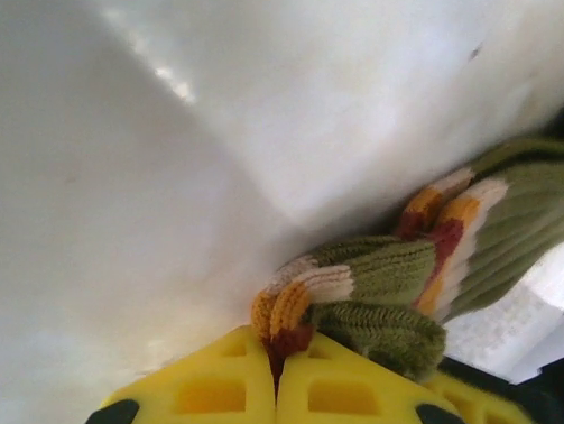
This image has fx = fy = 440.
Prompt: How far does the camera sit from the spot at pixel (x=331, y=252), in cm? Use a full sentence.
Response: In this image, the depth of the spot at pixel (x=331, y=252) is roughly 8.8 centimetres.

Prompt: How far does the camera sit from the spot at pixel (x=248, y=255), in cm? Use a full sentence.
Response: In this image, the depth of the spot at pixel (x=248, y=255) is roughly 7.9 centimetres.

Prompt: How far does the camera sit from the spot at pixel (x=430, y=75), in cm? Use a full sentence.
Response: In this image, the depth of the spot at pixel (x=430, y=75) is roughly 7.5 centimetres.

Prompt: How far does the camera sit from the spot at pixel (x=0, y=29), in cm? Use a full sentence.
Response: In this image, the depth of the spot at pixel (x=0, y=29) is roughly 3.6 centimetres.

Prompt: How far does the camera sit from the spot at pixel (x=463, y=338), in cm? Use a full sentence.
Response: In this image, the depth of the spot at pixel (x=463, y=338) is roughly 26.5 centimetres.

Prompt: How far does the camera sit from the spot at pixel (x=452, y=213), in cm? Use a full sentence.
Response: In this image, the depth of the spot at pixel (x=452, y=213) is roughly 9.7 centimetres.

